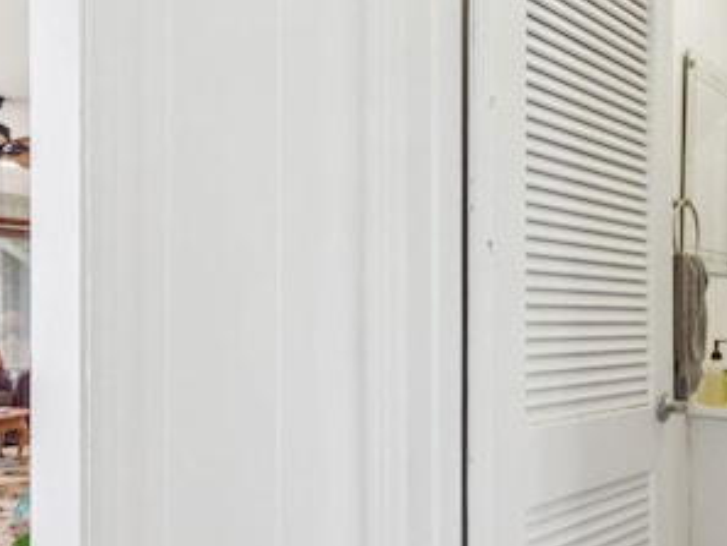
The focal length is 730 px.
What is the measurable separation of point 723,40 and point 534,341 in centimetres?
184

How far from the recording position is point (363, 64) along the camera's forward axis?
99 cm

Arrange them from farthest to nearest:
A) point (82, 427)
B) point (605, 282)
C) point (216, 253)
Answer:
point (605, 282), point (216, 253), point (82, 427)

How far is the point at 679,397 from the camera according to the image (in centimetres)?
203

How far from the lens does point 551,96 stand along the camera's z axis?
1366 mm

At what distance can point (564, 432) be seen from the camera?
131 cm

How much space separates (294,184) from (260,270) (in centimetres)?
12

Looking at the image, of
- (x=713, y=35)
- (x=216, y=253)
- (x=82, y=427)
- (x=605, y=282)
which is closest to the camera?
(x=82, y=427)

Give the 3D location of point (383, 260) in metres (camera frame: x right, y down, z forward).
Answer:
(0.02, -0.01, 0.96)

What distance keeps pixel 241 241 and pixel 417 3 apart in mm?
413

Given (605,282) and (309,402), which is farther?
(605,282)

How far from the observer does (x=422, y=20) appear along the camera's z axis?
40.5 inches

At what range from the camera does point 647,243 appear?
1648 mm

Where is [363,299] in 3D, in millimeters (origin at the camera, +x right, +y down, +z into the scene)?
(-5, 37, 968)

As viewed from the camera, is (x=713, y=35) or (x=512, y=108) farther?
(x=713, y=35)

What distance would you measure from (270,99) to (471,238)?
36 centimetres

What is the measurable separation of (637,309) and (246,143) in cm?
103

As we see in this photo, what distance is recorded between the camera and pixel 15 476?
490cm

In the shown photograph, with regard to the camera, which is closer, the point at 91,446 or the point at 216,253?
the point at 91,446

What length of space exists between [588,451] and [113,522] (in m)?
0.94

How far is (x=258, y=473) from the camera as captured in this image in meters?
0.85

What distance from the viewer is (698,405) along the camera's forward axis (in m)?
2.28

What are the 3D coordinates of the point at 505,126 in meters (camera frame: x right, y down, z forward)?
(0.21, -0.22, 1.17)
